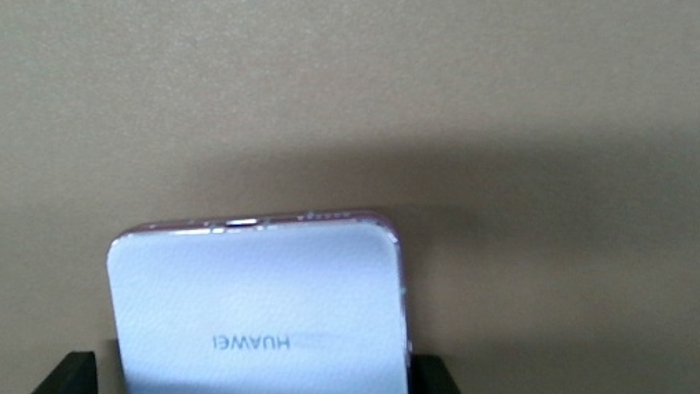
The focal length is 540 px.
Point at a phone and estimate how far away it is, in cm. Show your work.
Position in the image: (261, 329)
Edge pixels: (124, 372), (407, 353)
Size in pixels = sqrt((407 - 124)^2 + (372 - 353)^2) = 284 px
Physical size: about 7.0 cm
Distance from the camera = focal length * physical size / size in pixels = 540 * 7.0 / 284 = 13.3 cm
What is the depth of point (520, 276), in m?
0.135
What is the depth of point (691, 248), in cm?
12.9
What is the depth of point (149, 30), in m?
0.140
